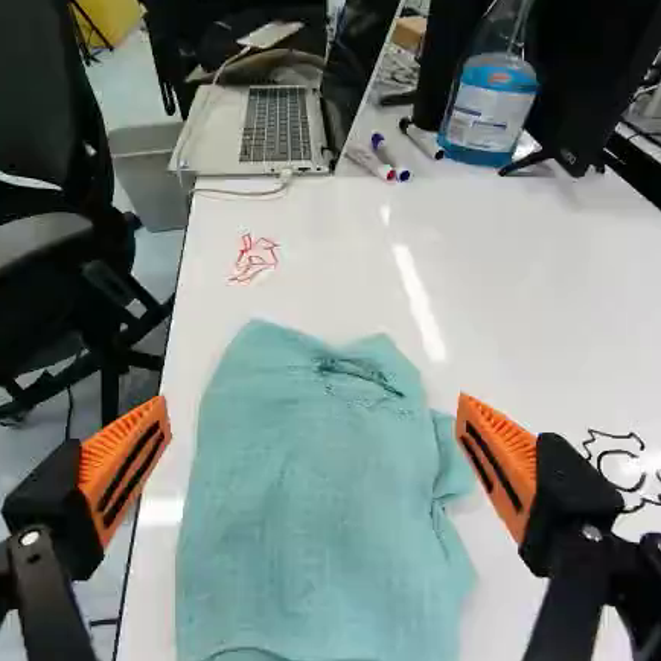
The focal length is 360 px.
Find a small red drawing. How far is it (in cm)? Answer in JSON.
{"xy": [259, 253], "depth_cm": 39.6}
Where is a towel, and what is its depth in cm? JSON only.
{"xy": [323, 565], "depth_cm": 19.8}
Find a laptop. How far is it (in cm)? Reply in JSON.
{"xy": [262, 128], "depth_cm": 56.6}
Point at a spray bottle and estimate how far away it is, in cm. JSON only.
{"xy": [497, 86], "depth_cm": 45.2}
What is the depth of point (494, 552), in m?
0.220
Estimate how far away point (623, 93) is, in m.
0.372
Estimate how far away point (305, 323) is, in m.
0.333
